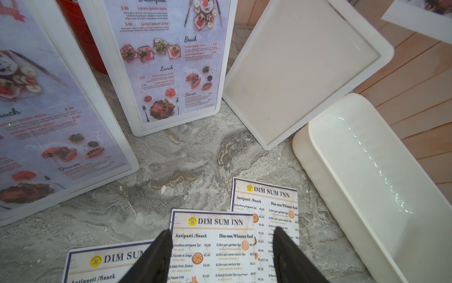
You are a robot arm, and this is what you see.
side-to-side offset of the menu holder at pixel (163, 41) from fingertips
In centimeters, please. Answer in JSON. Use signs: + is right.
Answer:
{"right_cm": -6.9}
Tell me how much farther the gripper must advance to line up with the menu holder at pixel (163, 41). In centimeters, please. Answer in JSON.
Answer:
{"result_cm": 15.8}
